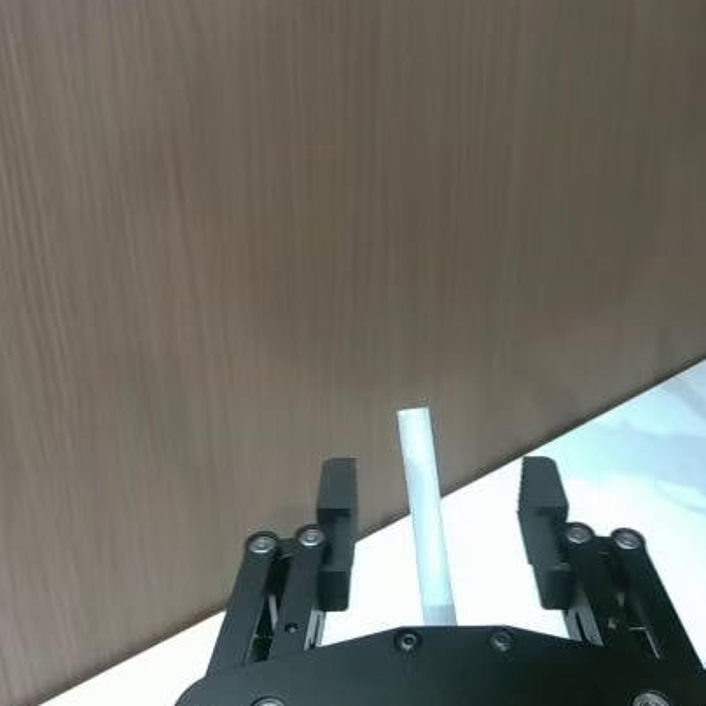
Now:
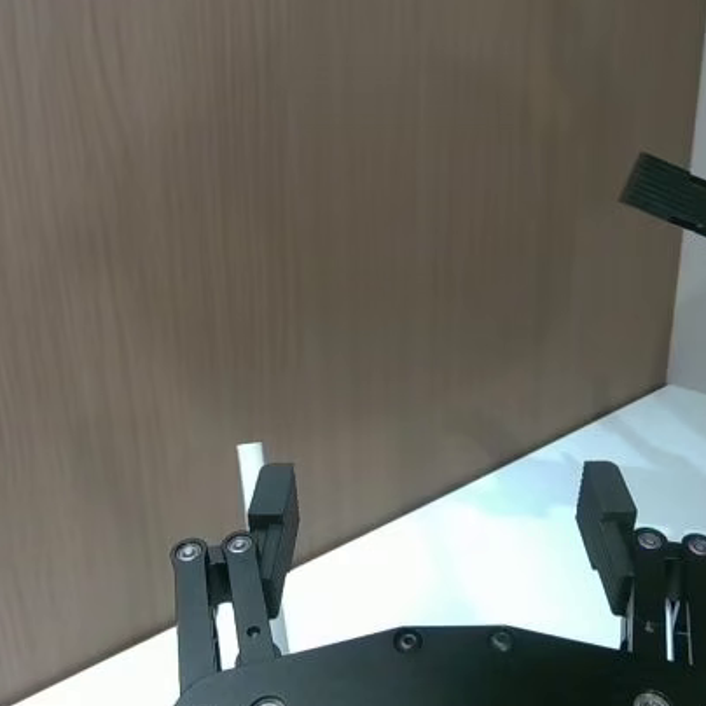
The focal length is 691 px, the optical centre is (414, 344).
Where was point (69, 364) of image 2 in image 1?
[133, 303]
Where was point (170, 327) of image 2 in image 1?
[245, 263]
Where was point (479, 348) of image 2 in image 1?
[564, 296]
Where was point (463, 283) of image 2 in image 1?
[553, 222]
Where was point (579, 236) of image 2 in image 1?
[670, 174]
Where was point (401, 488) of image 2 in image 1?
[477, 448]
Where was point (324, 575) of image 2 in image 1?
[401, 544]
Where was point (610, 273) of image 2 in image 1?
[697, 216]
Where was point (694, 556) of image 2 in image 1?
on the gripper
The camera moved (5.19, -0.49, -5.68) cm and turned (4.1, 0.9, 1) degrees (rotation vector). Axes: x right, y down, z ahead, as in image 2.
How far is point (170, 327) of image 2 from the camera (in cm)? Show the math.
Same point in image 1: (245, 263)
Lens distortion: small
With the camera's turn undone = (245, 263) rotated by (-4.1, -0.9, -1) degrees = (233, 316)
Disparity in x = 233 - 170 = 63 px
Pixels from centre = 233 - 414 = -181 px
Depth = (focal length · move right - pixels from centre · move ahead) / disparity = (691 · 5.19 - (-181) · (-5.68)) / 63 = (3586.29 - 1028.08) / 63 = 2558.21 / 63 = 40.6 cm
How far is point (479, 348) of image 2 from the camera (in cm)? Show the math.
Same point in image 1: (564, 296)
Lens distortion: small
With the camera's turn undone = (564, 296) rotated by (-4.1, -0.9, -1) degrees = (552, 343)
Disparity in x = 552 - 479 = 73 px
Pixels from centre = 552 - 414 = 138 px
Depth = (focal length · move right - pixels from centre · move ahead) / disparity = (691 · 5.19 - 138 · (-5.68)) / 73 = (3586.29 - (-783.84)) / 73 = 4370.13 / 73 = 59.9 cm
